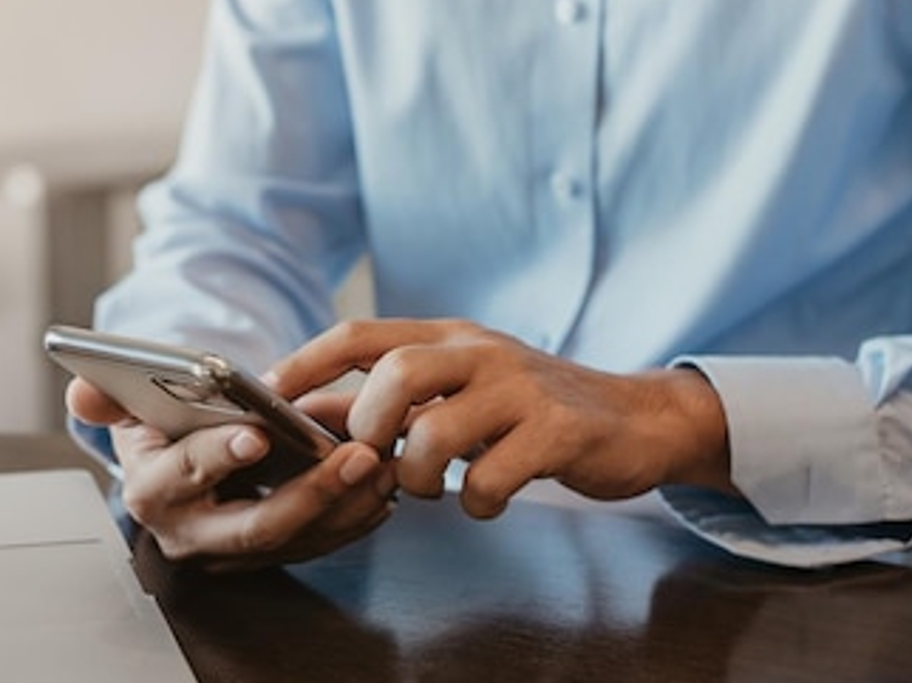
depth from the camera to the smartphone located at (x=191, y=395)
163 cm

